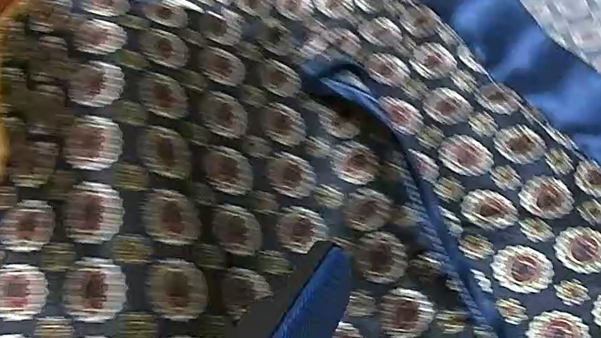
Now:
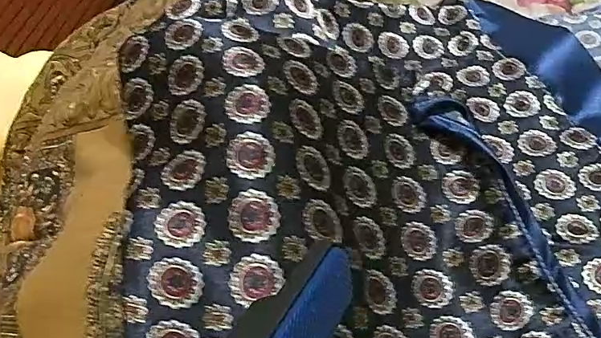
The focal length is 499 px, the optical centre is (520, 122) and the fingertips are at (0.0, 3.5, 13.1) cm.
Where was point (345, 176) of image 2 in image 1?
[208, 158]
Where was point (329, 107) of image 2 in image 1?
[197, 79]
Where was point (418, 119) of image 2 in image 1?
[309, 85]
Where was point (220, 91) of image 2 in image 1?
[73, 72]
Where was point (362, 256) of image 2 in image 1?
[224, 252]
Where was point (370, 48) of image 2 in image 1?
[265, 9]
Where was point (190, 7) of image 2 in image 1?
out of view
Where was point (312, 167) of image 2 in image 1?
[165, 151]
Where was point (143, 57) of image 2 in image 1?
[13, 43]
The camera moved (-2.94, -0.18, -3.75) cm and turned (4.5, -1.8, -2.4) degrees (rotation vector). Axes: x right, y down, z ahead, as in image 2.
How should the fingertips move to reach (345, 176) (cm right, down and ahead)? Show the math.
Same point in image 1: (208, 158)
Lens distortion: too large to triangulate
Depth ~ 17.3 cm
Right of the camera ~ -6.4 cm
Down from the camera ~ 2.0 cm
Offset = (right, down, depth) - fingertips = (-6.4, 2.0, 17.3) - (0.0, 3.5, 13.1) = (-6.4, -1.5, 4.2) cm
Would the fingertips close on that exact spot? no
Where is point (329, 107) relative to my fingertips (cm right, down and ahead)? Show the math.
Same point in image 1: (197, 79)
Lens distortion: too large to triangulate
Depth ~ 18.2 cm
Right of the camera ~ -7.4 cm
Down from the camera ~ -0.6 cm
Offset = (right, down, depth) - fingertips = (-7.4, -0.6, 18.2) - (0.0, 3.5, 13.1) = (-7.4, -4.1, 5.1) cm
Would the fingertips close on that exact spot? no
